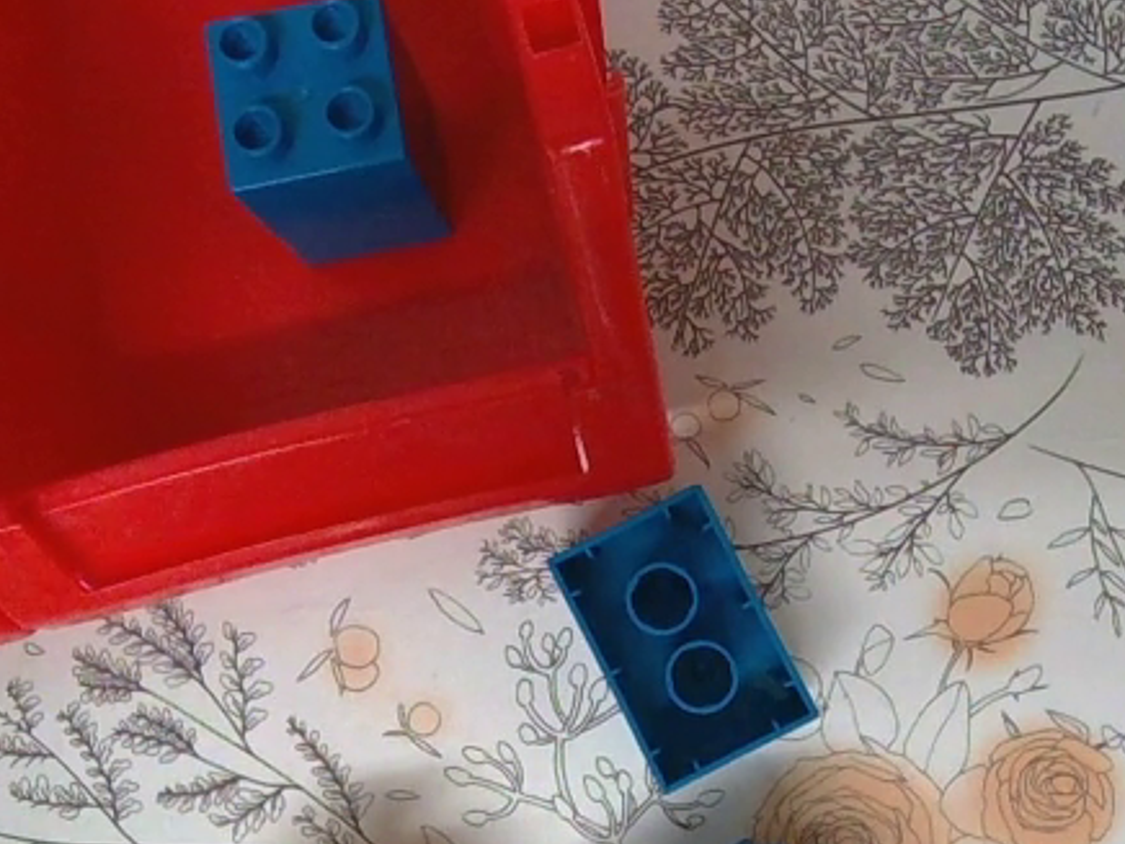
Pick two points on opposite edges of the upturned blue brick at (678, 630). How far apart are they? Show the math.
True size ≈ 4.8 cm
Edge pixels: (624, 522), (741, 755)
Size in pixels = √((741 - 624)² + (755 - 522)²) = 261 px
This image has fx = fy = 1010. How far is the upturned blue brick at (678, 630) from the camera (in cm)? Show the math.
Depth = focal length · true size / size in pixels = 1010 · 4.8 / 261 = 18.6 cm
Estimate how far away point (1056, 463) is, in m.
0.21
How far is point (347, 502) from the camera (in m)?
0.17
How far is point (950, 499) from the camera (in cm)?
20.6
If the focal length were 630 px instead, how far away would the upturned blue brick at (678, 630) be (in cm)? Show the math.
Depth = focal length · true size / size in pixels = 630 · 4.8 / 261 = 11.6 cm
